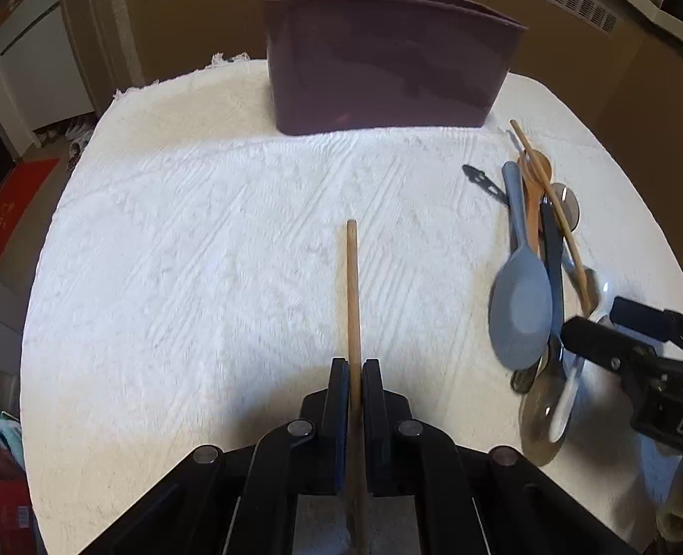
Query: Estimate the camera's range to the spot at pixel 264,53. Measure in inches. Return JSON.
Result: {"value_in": 24.8}
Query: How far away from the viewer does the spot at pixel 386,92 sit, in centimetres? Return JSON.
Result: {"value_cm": 18.2}
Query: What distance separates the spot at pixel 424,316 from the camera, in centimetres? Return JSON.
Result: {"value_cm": 14.2}
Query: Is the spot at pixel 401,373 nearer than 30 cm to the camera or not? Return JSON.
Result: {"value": true}
